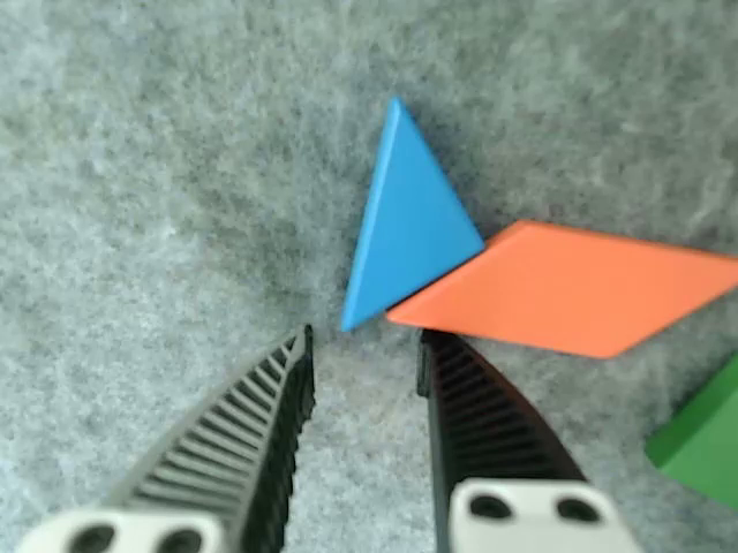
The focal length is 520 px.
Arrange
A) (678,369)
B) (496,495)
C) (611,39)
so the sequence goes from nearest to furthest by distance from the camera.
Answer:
(496,495), (611,39), (678,369)

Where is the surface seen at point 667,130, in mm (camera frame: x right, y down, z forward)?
(60, -28, 103)

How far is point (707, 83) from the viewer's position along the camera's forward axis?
0.099m

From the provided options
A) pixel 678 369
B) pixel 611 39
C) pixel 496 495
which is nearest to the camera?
pixel 496 495

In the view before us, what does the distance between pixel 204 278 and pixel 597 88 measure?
87mm

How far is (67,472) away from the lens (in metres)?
0.136

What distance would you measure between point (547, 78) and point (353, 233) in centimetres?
4.7

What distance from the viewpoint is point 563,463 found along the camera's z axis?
0.267 feet

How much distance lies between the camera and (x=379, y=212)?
100 millimetres

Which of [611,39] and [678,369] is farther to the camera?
[678,369]

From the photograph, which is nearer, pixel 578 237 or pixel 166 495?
pixel 166 495

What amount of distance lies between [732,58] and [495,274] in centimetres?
5.9

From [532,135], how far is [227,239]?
65 millimetres

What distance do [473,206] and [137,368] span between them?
0.278 feet

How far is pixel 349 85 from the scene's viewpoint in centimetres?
9.8

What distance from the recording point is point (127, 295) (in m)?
0.115

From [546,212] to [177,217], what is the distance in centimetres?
7.6

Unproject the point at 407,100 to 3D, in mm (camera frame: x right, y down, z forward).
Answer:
(9, -33, 100)

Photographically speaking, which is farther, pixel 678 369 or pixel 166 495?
pixel 678 369

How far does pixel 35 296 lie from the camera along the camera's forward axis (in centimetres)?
11.4

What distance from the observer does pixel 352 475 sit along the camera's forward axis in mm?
138

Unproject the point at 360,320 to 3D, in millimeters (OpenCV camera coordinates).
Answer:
(0, 10, 108)

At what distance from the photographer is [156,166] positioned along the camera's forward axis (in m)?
0.103
